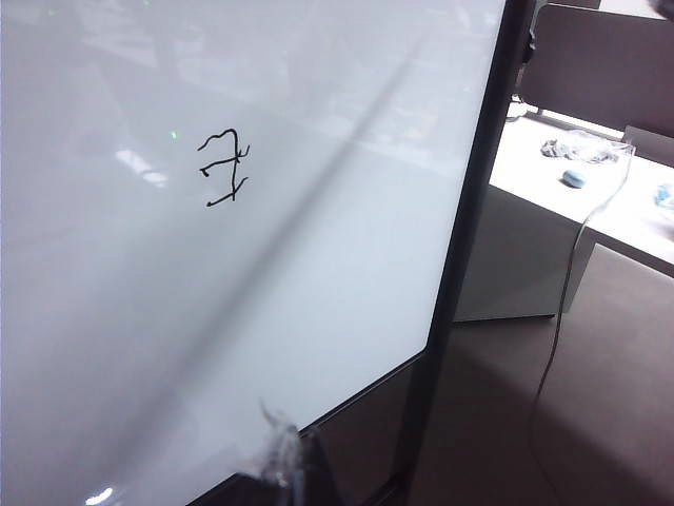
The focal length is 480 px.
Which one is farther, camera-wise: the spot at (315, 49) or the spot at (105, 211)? The spot at (315, 49)
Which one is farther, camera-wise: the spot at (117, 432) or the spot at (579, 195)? The spot at (579, 195)
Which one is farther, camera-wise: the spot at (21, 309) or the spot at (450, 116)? The spot at (450, 116)
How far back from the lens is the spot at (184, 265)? 35.6 cm
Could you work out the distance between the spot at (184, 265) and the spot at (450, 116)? 31.7 cm
